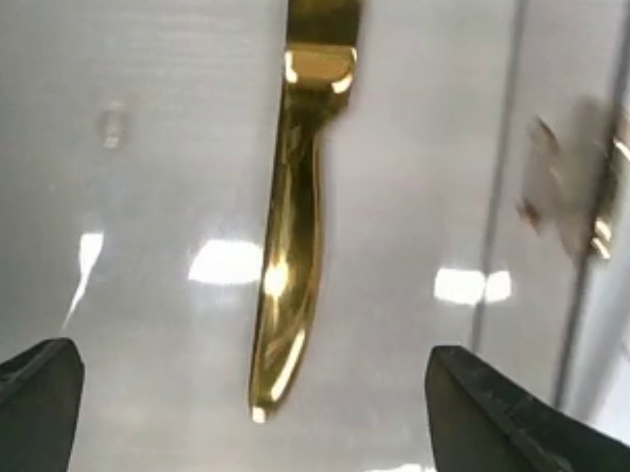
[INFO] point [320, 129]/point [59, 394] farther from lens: Point [320, 129].
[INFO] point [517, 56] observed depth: 225 millimeters.
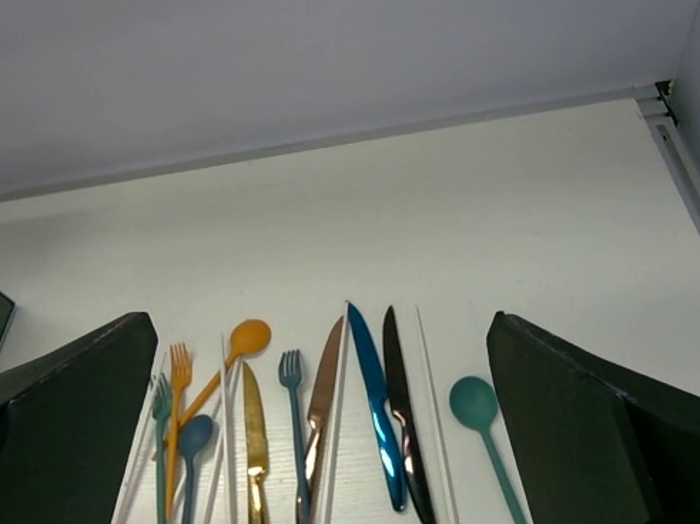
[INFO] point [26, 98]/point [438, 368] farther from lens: Point [26, 98].
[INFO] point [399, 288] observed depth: 604 millimeters.
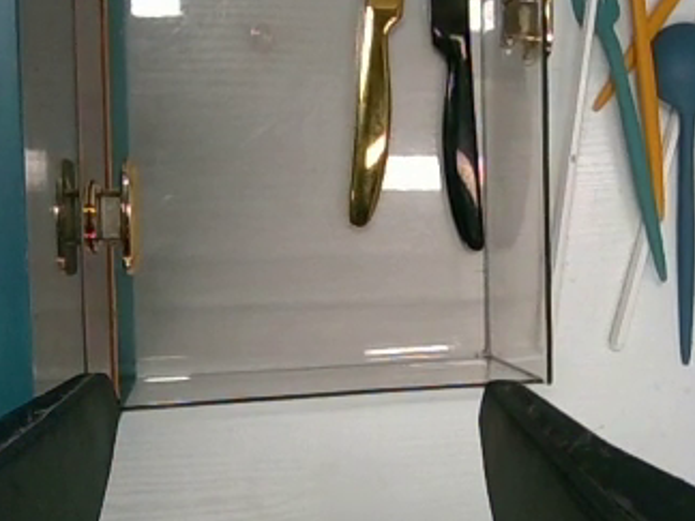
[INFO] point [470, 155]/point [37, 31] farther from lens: Point [470, 155].
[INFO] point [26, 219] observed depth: 171 millimeters.
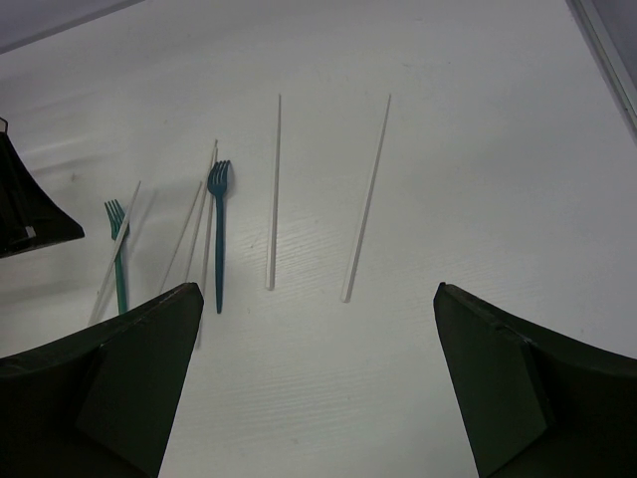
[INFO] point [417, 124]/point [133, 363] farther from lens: Point [417, 124].
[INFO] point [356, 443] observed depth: 349 millimeters.
